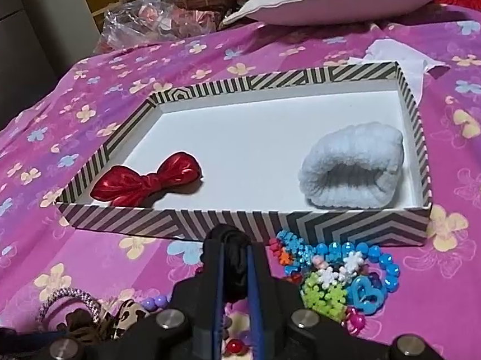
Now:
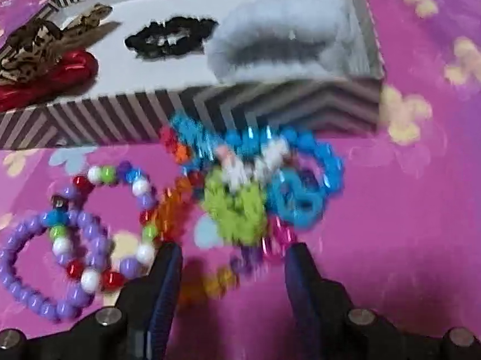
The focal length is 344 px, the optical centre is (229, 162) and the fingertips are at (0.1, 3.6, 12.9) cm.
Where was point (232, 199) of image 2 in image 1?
[324, 293]
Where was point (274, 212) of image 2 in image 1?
[351, 302]
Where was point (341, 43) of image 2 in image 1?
[391, 173]
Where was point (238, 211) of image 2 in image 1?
[327, 301]
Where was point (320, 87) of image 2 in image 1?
[385, 216]
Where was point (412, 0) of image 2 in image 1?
[461, 121]
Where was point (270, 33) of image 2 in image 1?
[342, 163]
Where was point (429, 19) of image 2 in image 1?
[473, 141]
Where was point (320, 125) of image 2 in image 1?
[384, 239]
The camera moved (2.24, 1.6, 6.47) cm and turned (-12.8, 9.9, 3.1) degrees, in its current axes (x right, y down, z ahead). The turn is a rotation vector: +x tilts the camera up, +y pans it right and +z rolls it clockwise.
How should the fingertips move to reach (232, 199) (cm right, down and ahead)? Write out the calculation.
Match in image 1: (324, 293)
Lens distortion: too large to triangulate
Estimated depth: about 13.4 cm
Right of the camera = (x - centre x) * depth / focal length = (232 - 229) * 13.4 / 344 = 0.1 cm
Down from the camera = (y - centre y) * depth / focal length = (199 - 162) * 13.4 / 344 = 1.4 cm
From the fingertips = (right, down, depth) - fingertips = (0.1, 1.4, 13.4) - (0.1, 3.6, 12.9) = (0.0, -2.2, 0.5) cm
Between the fingers? no
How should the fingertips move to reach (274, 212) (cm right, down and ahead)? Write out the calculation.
Match in image 1: (351, 302)
Lens distortion: too large to triangulate
Estimated depth: about 13.3 cm
Right of the camera = (x - centre x) * depth / focal length = (274 - 229) * 13.3 / 344 = 1.7 cm
Down from the camera = (y - centre y) * depth / focal length = (212 - 162) * 13.3 / 344 = 1.9 cm
From the fingertips = (right, down, depth) - fingertips = (1.7, 1.9, 13.3) - (0.1, 3.6, 12.9) = (1.6, -1.7, 0.4) cm
Between the fingers? maybe
